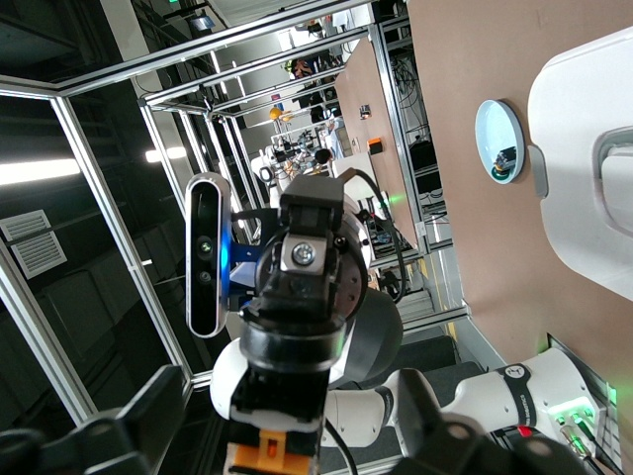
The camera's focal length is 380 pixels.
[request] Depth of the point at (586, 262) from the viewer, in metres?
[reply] I'd say 0.409 m.
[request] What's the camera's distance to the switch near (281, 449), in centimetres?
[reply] I'd say 25.0 cm.
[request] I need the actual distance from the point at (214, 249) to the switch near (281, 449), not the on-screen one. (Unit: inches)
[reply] Roughly 5.8 in in a straight line.
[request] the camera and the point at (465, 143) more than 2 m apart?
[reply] No.
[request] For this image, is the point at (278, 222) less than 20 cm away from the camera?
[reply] No.
